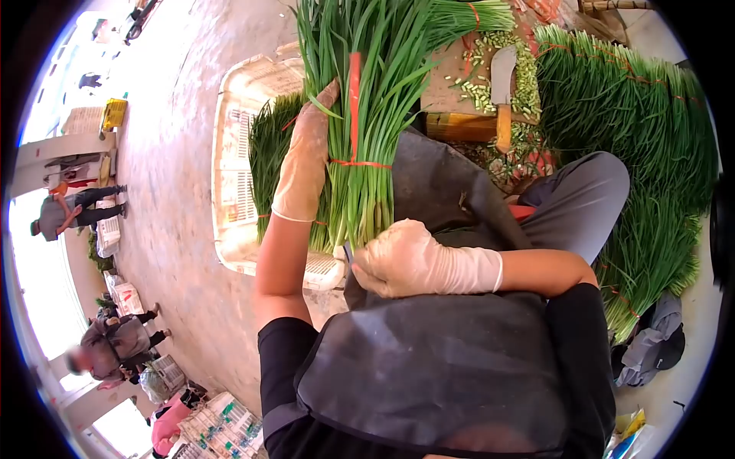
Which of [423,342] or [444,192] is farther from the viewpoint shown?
[444,192]

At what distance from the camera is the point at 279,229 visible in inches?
12.31

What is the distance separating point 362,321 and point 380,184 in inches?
6.74

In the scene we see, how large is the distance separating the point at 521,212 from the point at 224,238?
855 millimetres

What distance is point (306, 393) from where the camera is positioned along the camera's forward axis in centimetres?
17.4

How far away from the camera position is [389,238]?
246 mm

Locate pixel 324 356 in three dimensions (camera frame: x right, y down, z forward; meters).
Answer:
(-0.047, 0.126, 0.213)

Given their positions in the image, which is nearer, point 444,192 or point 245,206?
point 444,192

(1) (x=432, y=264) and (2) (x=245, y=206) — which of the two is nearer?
(1) (x=432, y=264)

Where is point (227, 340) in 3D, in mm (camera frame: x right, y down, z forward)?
(-1080, 817, 1403)

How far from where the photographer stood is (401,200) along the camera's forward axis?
431mm

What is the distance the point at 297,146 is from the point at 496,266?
0.279 metres

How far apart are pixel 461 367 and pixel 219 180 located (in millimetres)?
778

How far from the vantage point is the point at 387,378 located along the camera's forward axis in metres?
0.188

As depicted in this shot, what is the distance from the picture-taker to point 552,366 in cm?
14.5

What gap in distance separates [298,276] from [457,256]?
0.245m

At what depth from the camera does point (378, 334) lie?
9.07 inches

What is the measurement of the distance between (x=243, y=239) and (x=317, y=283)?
37.2 cm

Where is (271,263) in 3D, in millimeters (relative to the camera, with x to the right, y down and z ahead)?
(-143, 45, 317)

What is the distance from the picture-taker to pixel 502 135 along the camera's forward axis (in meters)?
0.413

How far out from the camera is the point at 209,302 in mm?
1334

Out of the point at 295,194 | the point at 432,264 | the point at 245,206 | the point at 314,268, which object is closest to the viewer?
the point at 432,264

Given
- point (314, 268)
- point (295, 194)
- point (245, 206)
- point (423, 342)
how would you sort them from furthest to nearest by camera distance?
1. point (245, 206)
2. point (314, 268)
3. point (295, 194)
4. point (423, 342)
